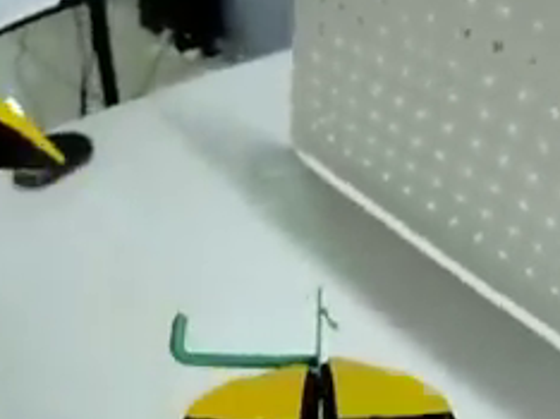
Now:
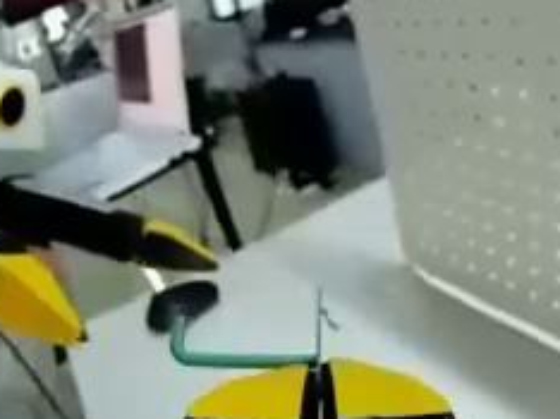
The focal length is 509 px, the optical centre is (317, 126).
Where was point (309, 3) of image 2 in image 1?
out of view
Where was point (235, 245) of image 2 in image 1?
[112, 102]
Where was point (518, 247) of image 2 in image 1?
[421, 154]
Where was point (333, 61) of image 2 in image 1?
out of view
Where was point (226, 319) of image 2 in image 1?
[98, 177]
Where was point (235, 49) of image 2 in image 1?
out of view
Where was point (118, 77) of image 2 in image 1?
out of view
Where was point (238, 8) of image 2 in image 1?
out of view
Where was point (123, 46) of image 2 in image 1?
out of view
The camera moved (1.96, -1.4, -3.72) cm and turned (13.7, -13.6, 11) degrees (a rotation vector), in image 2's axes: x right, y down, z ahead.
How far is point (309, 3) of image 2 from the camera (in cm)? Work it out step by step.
In image 1: out of view, so can't triangulate
Depth by eye ≈ 305.4 cm
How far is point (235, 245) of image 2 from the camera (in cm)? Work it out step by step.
In image 1: (112, 102)
Lens distortion: too large to triangulate
Depth by eye ≈ 108.8 cm
